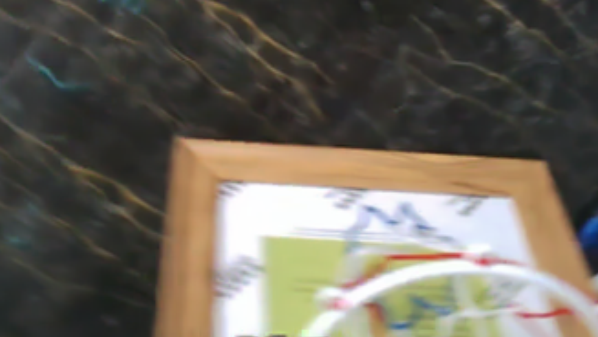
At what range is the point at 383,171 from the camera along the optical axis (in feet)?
1.87

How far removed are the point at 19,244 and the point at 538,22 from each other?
1.285 feet

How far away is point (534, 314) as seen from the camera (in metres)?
0.49

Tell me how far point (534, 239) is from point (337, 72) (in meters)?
0.17

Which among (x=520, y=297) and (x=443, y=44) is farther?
(x=443, y=44)

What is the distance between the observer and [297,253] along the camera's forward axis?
52.3cm

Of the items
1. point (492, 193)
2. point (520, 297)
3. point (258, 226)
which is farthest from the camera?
point (492, 193)

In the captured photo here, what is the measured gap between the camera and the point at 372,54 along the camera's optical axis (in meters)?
0.56

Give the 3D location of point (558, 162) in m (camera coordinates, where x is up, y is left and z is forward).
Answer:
(0.005, -0.185, 0.596)

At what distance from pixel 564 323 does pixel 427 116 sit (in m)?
0.17

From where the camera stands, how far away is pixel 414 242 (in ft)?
1.80

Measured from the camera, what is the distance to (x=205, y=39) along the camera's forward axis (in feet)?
1.80

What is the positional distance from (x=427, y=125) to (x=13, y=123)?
0.932 feet

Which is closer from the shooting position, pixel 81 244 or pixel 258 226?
pixel 258 226

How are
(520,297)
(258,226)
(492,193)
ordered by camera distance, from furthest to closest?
(492,193) > (258,226) > (520,297)

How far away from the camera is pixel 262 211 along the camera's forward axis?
54.3 centimetres

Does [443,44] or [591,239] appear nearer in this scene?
[443,44]

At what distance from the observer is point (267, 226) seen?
1.755 feet

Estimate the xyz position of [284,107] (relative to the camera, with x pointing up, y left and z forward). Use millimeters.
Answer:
(42, 10, 568)

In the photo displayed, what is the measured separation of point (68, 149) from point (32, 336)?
144 mm

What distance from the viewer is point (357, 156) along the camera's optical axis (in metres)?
0.57

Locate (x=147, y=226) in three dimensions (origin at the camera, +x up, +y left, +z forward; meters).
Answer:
(-0.041, 0.108, 0.586)

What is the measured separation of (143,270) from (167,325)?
0.450 ft
